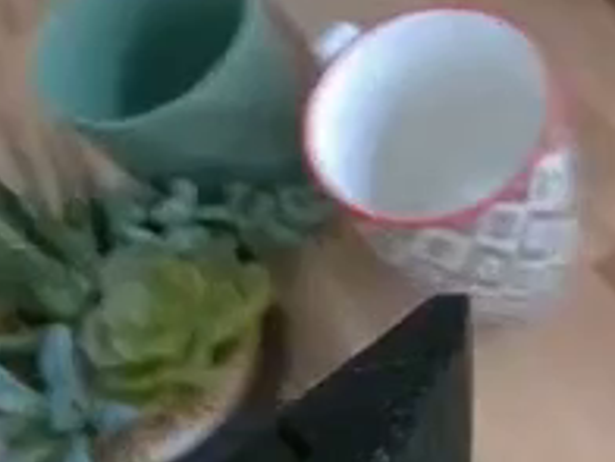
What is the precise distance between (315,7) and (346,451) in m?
0.455

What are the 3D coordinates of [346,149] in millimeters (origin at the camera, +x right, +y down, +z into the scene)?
(15, -28, 348)

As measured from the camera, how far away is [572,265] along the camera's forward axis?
0.396m

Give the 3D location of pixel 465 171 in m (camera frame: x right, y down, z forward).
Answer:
(0.060, -0.022, 0.378)

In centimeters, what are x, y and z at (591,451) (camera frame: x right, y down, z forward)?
(10.3, 8.0, 36.1)

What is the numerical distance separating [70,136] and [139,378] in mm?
202

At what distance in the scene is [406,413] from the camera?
0.076 metres

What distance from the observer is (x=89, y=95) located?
429mm

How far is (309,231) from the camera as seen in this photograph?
43.8 centimetres

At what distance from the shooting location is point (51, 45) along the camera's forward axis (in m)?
0.416

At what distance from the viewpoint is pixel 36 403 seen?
13.39 inches

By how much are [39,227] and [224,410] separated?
0.087m

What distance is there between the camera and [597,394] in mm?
370

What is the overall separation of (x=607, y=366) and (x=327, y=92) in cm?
14.5

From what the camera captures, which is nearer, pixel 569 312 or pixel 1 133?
pixel 569 312

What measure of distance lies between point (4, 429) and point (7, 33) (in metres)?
0.286

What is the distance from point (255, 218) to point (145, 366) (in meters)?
0.086

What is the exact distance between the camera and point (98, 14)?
1.411ft

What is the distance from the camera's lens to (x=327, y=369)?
0.415m
